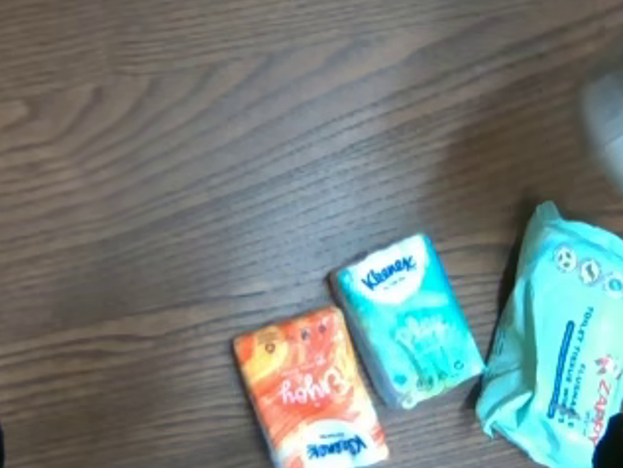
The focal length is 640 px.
Seen from the camera, which direction should I sweep my arm to get from the teal wipes pack at (572, 329) over to the orange tissue pack at (297, 358): right or left?

left

If a strip of tape covers one side edge of the picture far enough to hide the teal tissue pack at (394, 290) but not the orange tissue pack at (297, 358), which edge is it on: left or right?

right

A lid slides in horizontally and hides the teal tissue pack at (394, 290) only after hiding the teal wipes pack at (572, 329). From which side of the image does it enter: right or left?

right

